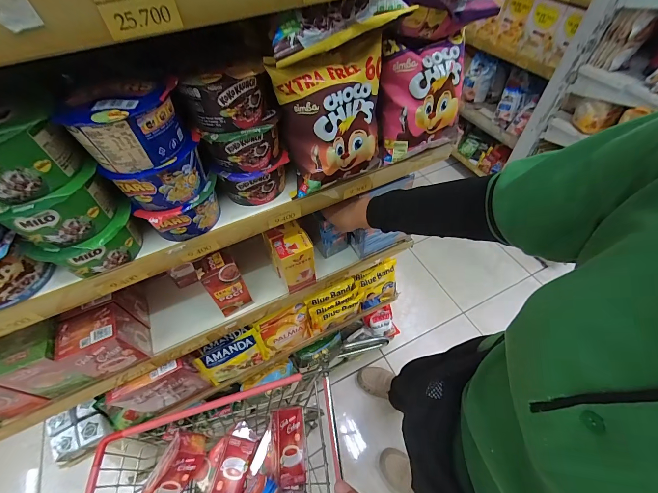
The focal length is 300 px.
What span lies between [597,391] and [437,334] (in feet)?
3.66

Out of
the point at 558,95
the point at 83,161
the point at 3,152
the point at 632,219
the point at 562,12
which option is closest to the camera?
the point at 632,219

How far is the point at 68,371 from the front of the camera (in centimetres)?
48.0

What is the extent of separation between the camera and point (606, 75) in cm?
102.8

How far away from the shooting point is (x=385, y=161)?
46.9 cm

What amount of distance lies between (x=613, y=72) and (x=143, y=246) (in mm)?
1473

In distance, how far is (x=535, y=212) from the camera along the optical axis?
279 millimetres

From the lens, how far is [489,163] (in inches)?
65.12

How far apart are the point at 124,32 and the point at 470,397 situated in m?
0.46

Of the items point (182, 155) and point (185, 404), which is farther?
point (185, 404)

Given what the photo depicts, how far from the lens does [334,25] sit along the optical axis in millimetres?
306

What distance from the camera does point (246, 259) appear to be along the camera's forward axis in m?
0.66

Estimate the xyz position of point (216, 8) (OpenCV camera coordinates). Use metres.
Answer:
(-0.089, -0.189, 0.239)

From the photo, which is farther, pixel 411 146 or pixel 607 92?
pixel 607 92

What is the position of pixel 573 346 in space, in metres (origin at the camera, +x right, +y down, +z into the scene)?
(0.156, 0.064, 0.193)

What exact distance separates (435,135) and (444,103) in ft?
0.14

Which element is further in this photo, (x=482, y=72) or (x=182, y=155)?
(x=482, y=72)

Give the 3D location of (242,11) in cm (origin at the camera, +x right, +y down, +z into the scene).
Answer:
(-7.2, -19.5, 25.0)

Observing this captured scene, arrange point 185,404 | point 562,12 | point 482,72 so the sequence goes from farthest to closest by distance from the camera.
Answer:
1. point 482,72
2. point 562,12
3. point 185,404

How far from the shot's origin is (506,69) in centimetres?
160.8

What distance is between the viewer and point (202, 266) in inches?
20.01

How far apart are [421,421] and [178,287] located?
1.745 feet

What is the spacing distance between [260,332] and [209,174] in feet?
1.45
